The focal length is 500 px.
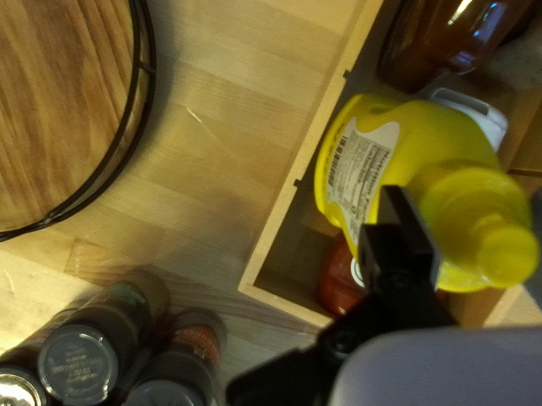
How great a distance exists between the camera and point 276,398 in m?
0.100

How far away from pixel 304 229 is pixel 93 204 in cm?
15.0

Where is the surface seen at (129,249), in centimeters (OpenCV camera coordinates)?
(-10.1, 3.3, 35.4)

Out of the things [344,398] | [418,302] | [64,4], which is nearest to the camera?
[344,398]

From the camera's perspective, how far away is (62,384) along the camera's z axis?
0.247 metres

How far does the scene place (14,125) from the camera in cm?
32.0

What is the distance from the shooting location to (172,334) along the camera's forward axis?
0.306 m

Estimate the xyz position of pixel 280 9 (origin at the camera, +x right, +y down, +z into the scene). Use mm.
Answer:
(6, -130, 336)

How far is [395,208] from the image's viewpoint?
155 mm

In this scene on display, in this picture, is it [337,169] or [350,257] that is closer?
[337,169]

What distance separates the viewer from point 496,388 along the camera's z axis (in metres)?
0.078

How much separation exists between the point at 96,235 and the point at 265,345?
0.477ft

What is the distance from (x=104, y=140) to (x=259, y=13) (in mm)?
133

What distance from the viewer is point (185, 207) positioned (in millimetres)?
351

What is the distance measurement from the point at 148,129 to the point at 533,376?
1.001ft

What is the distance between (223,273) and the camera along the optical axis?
0.356 m

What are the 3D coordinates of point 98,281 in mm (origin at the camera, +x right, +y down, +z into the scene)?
(-124, 56, 357)

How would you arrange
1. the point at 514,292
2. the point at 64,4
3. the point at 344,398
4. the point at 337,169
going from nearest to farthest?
the point at 344,398
the point at 337,169
the point at 514,292
the point at 64,4

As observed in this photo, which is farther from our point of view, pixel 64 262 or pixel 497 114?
pixel 64 262

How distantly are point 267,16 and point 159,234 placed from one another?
168 millimetres

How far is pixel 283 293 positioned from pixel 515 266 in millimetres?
181

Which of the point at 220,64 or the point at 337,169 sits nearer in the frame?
the point at 337,169

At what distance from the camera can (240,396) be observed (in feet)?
0.333
